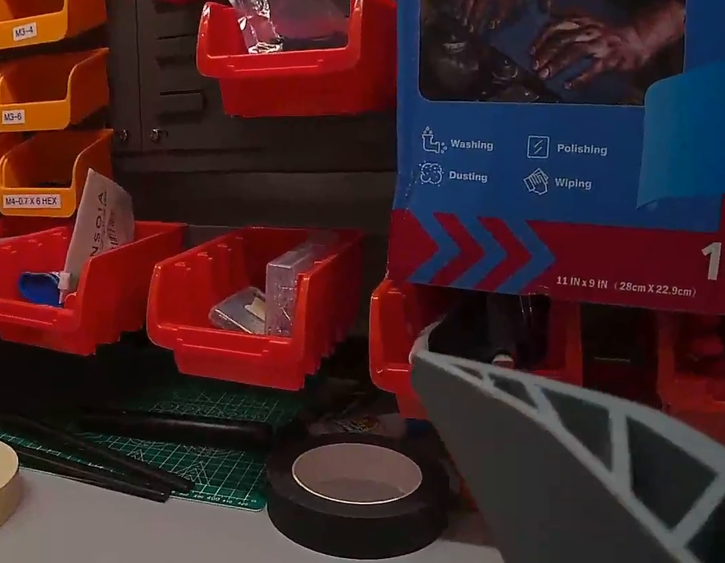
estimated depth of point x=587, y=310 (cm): 38.0
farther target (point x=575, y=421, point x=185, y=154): point x=185, y=154
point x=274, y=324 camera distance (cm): 42.1
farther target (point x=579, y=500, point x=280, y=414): point x=280, y=414
